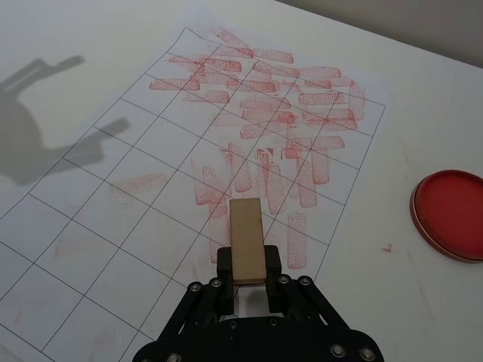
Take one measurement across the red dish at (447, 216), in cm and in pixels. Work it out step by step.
Real size ≈ 6.2 cm
Edge pixels: (446, 170), (446, 256)
Size in pixels = 256 − 170 = 86 px
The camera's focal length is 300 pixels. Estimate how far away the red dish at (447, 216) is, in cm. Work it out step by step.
Distance from the camera = focal length × real size ÷ size in pixels = 300 × 6.2 ÷ 86 = 21.6 cm
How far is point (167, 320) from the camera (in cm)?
18.2
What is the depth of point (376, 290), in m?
0.192
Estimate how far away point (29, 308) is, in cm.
18.3
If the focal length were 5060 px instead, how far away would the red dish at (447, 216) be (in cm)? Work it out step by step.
Distance from the camera = focal length × real size ÷ size in pixels = 5060 × 6.2 ÷ 86 = 364.8 cm
